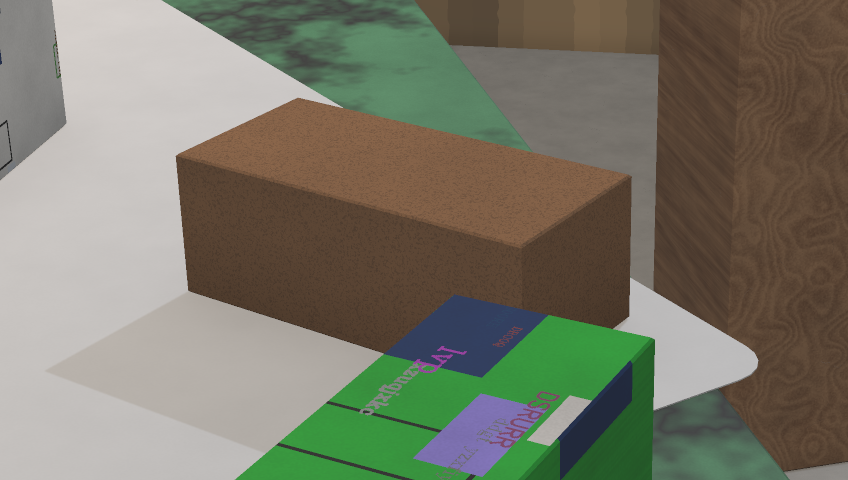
The length of the box at (396, 225) is about seventeen centimetres.
